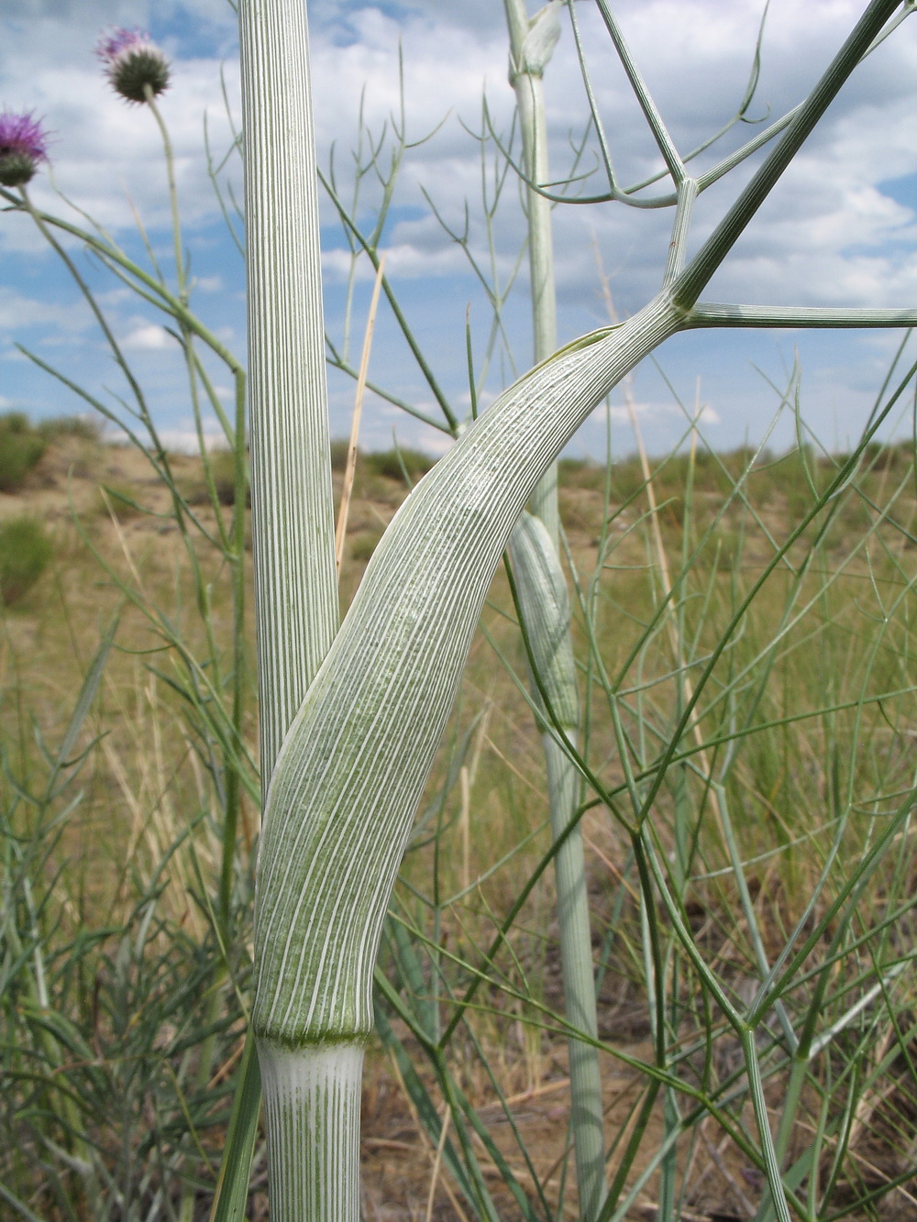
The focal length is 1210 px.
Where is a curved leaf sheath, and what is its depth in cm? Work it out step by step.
Position in the image: (399, 692)
Edge pixels: (259, 1034), (662, 294)
Apparent span = sqrt((662 - 259)^2 + (1034 - 294)^2) = 843 px
Physical span: about 12.0 cm
Depth = focal length * physical span / apparent span = 1210 * 12.0 / 843 = 17.2 cm
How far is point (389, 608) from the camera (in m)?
0.17
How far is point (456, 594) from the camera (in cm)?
17.6
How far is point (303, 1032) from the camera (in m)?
0.17
